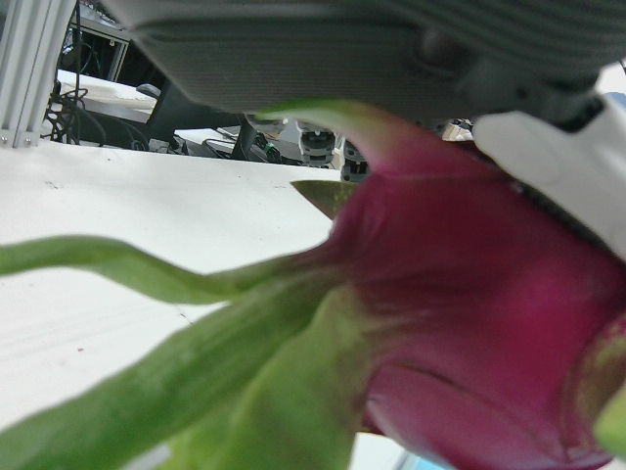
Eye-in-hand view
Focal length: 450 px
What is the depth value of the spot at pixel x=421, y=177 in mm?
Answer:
I'd estimate 105 mm.
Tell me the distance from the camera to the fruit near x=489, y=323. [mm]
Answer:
About 99 mm.
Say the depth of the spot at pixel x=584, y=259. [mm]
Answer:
The depth is 96 mm.
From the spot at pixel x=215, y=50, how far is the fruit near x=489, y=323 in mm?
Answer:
79 mm
